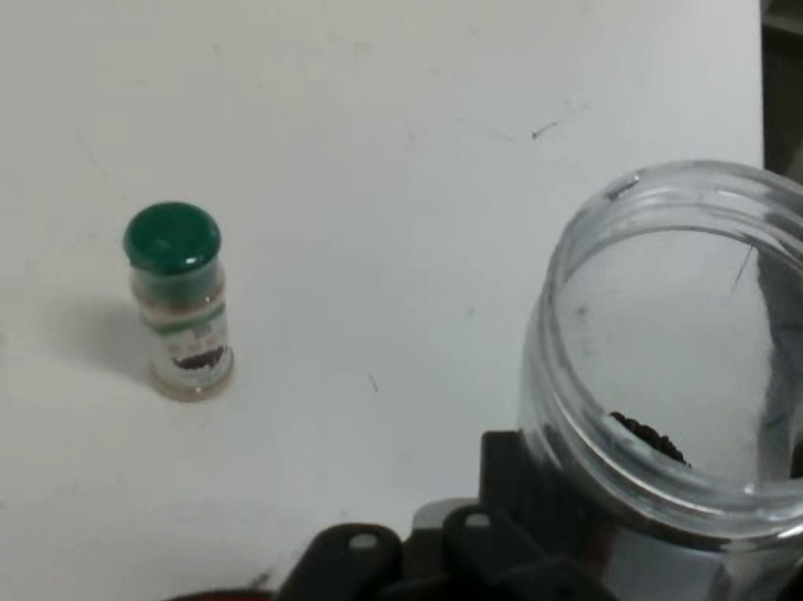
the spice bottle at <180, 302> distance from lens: 0.396 meters
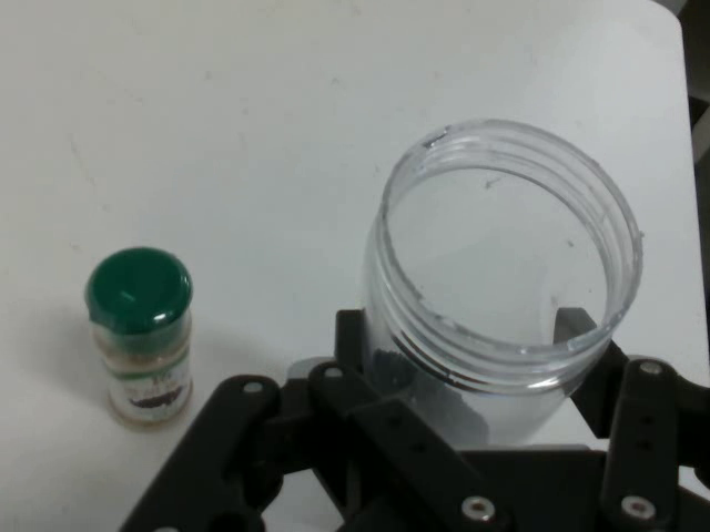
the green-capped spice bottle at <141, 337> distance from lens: 0.244 meters
